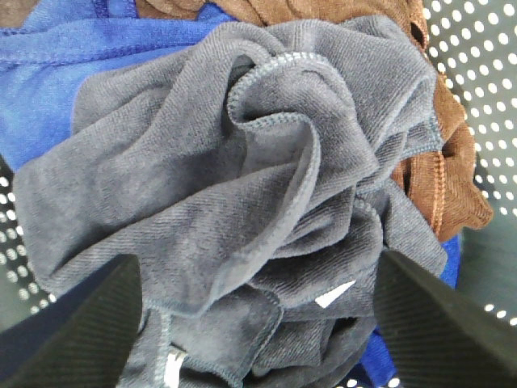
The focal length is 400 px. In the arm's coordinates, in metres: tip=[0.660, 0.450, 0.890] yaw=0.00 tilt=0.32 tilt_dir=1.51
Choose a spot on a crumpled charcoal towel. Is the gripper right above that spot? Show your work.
Crumpled charcoal towel: at (243, 179)
Where the gripper would land: (254, 263)
Gap right in the picture ≈ -0.004 m
Gap up in the picture ≈ 0.028 m
Picture right, in the arm's axes = (cos(yaw), sin(yaw)) = (cos(0.00), sin(0.00)) = (1.000, 0.000)
Picture up, in the arm's axes = (-sin(yaw), cos(yaw)) = (0.000, 1.000)
Move = gap right × picture right + gap up × picture up = -0.004 × (1.000, 0.000) + 0.028 × (0.000, 1.000) = (-0.004, 0.028) m
Goal = tip + move = (0.660, 0.450) + (-0.004, 0.028) = (0.656, 0.478) m
Length of the move = √((-0.004)² + 0.028²) = 0.028 m
Lined up (within 0.02 m)? 0.028 ≥ 0.02, so no
